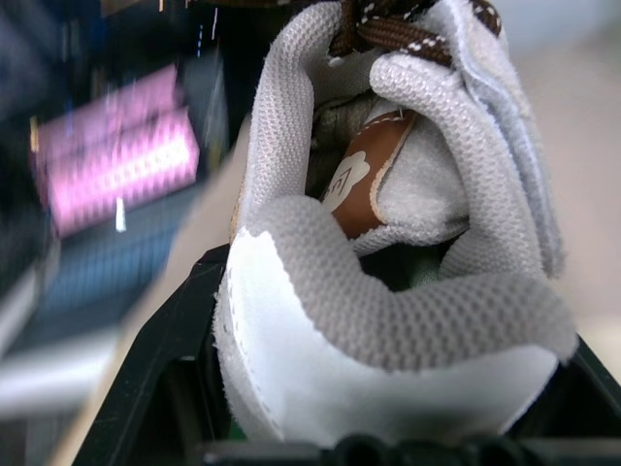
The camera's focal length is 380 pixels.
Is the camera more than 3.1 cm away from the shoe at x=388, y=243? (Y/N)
Y
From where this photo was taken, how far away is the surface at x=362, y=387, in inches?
Roughly 2.2 in.
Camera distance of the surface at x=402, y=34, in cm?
Around 6.6 cm.
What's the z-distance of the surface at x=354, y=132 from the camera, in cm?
Its depth is about 9.1 cm.
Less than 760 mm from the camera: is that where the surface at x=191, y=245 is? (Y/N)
Y
